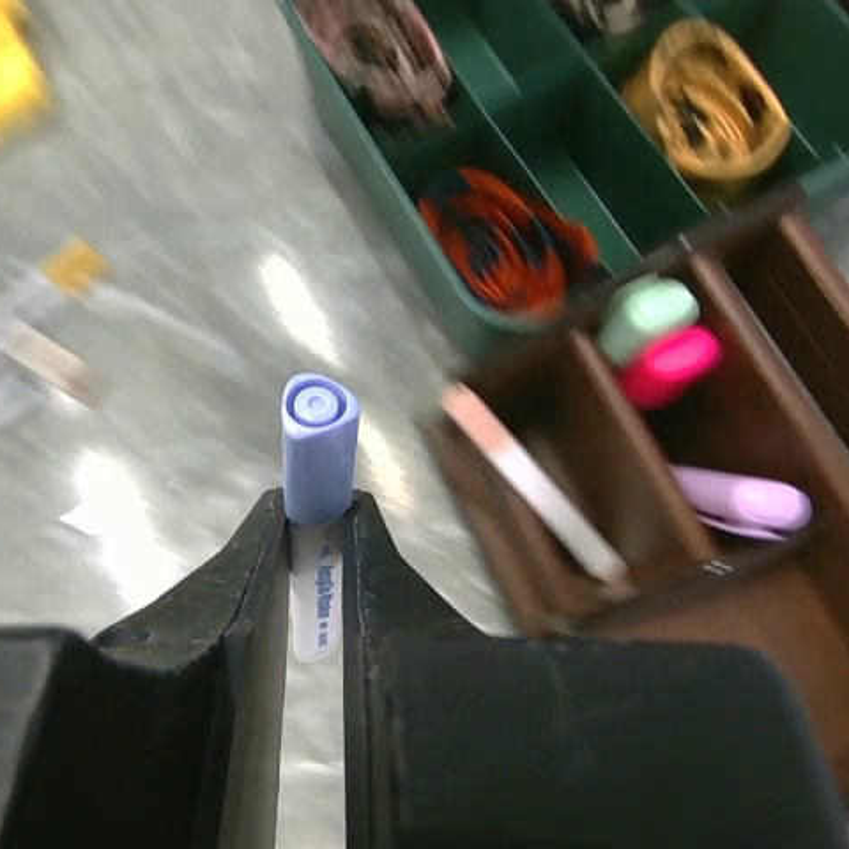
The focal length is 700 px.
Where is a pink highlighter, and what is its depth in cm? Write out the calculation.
Pixel: (665, 370)
Endpoints: (629, 399), (710, 330)
Apparent size = √((710 − 629)² + (399 − 330)²) = 106 px
True size ≈ 3.8 cm
Depth = focal length × true size ÷ apparent size = 700 × 3.8 ÷ 106 = 25.1 cm
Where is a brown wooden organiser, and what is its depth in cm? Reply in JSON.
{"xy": [802, 344], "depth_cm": 25.0}
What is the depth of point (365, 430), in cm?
37.2
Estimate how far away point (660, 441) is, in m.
0.297
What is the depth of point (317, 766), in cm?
32.9
